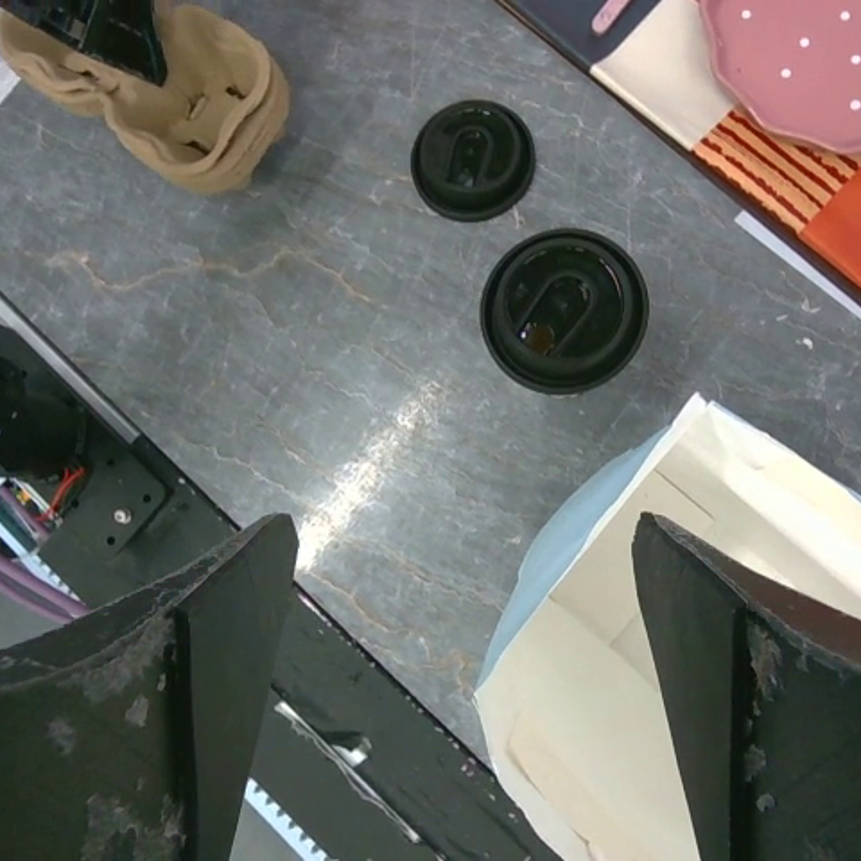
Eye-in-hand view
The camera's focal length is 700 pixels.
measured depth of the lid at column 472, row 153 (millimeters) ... 489
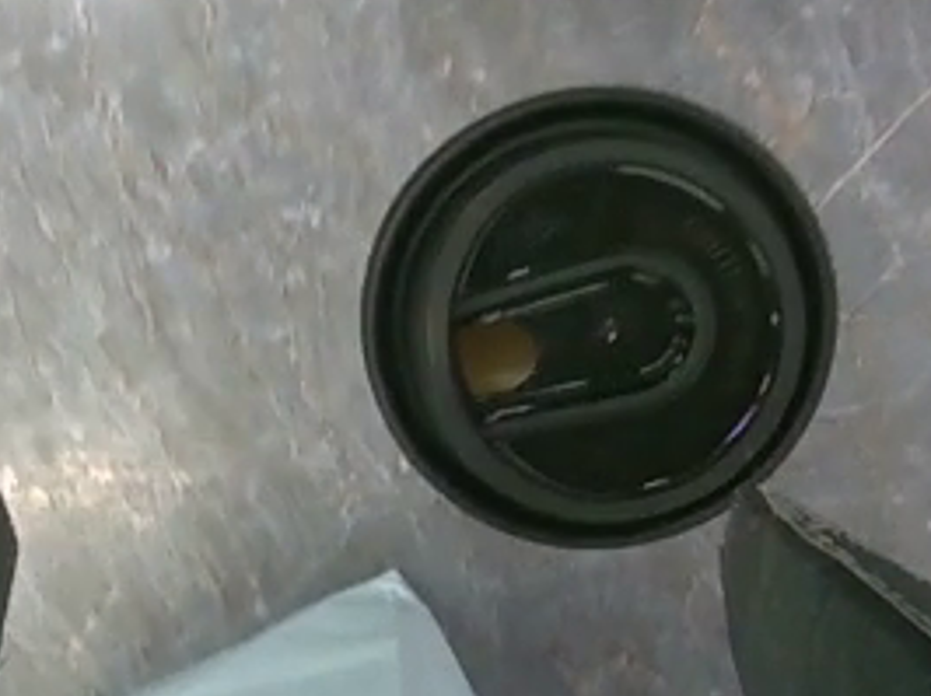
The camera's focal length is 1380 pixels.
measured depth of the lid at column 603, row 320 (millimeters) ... 250
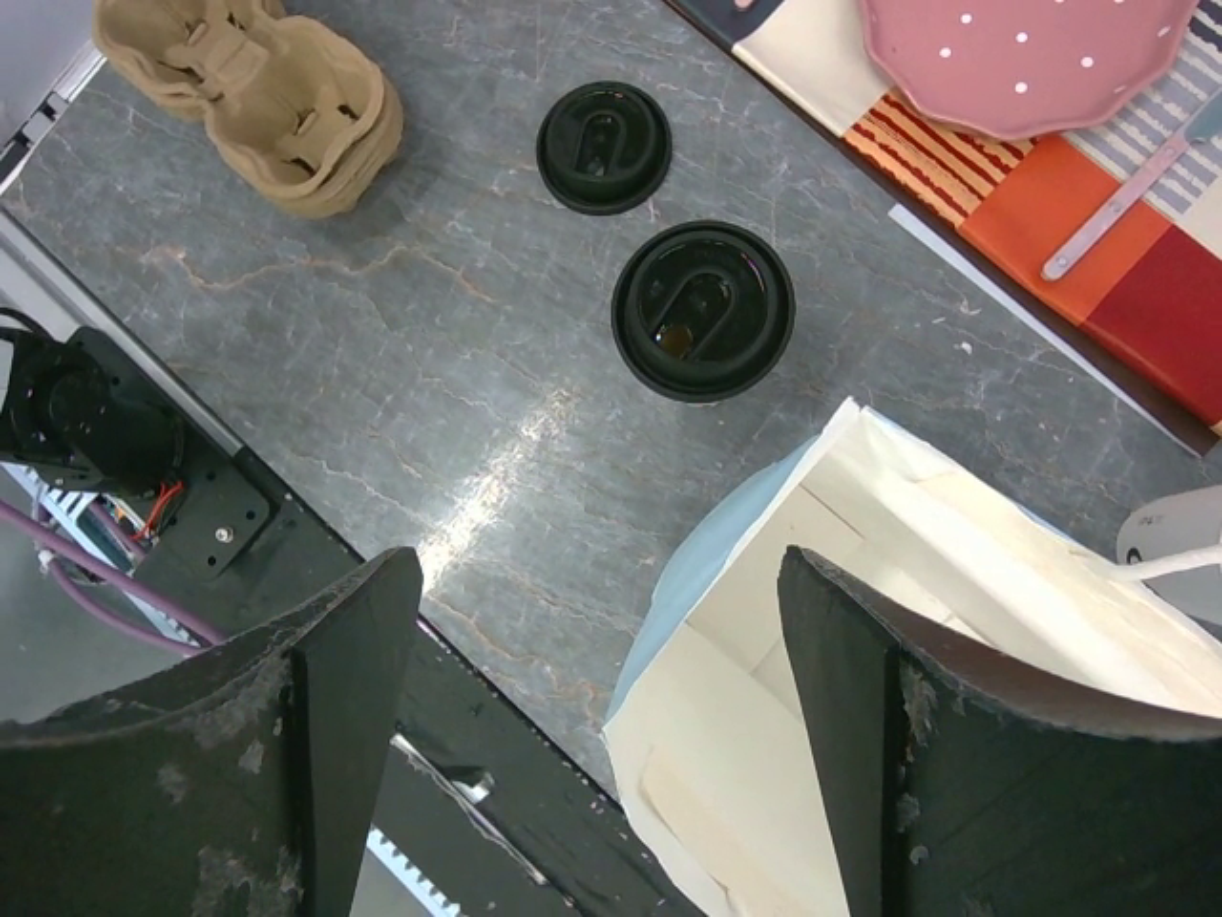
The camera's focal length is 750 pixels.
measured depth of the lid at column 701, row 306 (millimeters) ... 355
